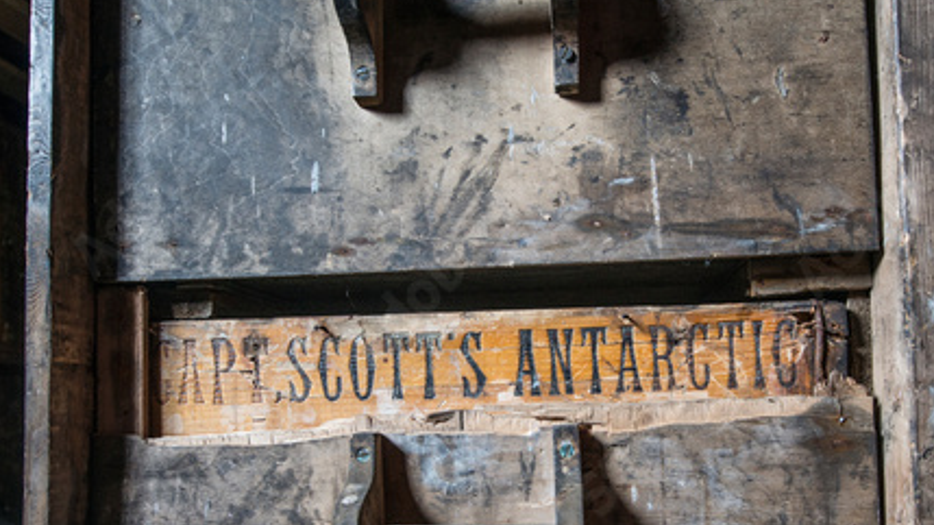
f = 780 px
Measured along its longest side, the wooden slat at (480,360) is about 38 centimetres.
